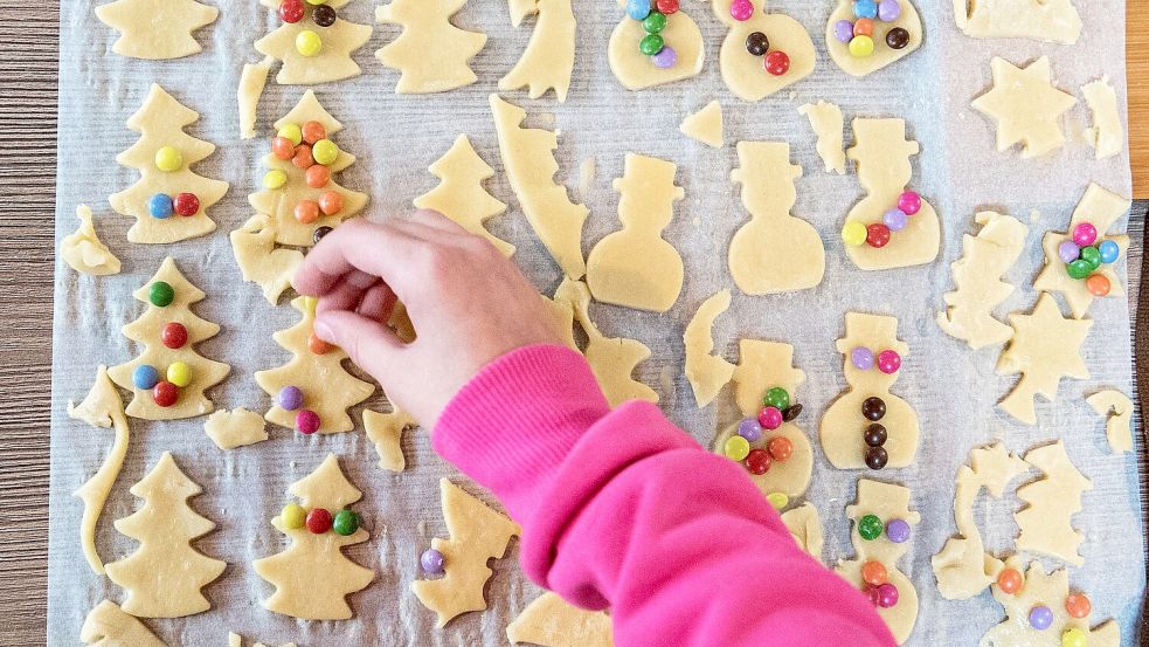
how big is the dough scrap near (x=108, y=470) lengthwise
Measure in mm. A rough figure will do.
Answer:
~102 millimeters
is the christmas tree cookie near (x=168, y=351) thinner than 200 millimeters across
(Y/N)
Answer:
Y
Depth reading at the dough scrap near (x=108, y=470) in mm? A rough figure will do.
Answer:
~588 millimeters
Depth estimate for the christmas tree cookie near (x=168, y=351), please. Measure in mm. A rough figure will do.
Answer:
~597 millimeters
